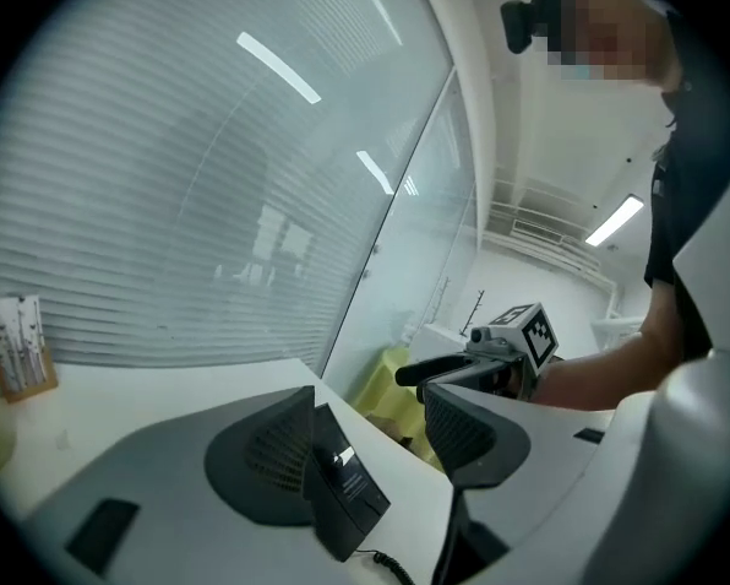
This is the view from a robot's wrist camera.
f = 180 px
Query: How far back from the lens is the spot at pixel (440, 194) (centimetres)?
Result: 95.8
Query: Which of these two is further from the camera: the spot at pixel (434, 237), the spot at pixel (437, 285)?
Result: spot at pixel (437, 285)
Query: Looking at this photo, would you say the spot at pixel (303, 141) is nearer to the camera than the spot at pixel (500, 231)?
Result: Yes.
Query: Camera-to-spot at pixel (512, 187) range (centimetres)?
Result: 208.8
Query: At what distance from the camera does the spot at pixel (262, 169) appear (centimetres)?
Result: 31.6
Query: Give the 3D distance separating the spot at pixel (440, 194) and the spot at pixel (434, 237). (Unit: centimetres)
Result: 26.4
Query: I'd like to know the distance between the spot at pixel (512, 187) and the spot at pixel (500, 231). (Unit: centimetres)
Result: 76.6
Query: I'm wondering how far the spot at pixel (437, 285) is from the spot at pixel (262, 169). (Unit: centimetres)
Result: 150.9
